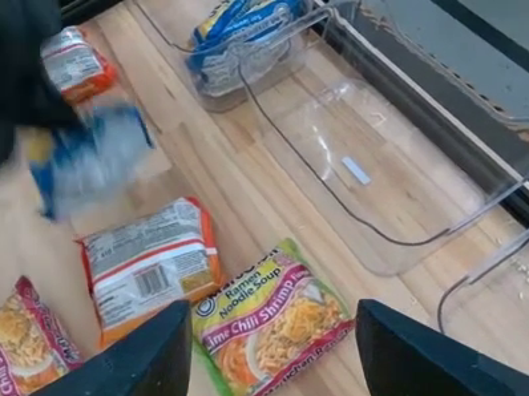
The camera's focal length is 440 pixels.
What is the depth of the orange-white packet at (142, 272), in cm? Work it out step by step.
Physical size ≈ 13.0 cm
Edges: (91, 294), (214, 244)
Size in the image = √((214 − 91)² + (294 − 244)²) = 133 px
Depth = focal length × physical size ÷ size in the image = 440 × 13.0 ÷ 133 = 43.0 cm
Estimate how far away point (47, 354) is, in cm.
39.0
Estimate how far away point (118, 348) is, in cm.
7.8
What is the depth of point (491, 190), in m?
0.441
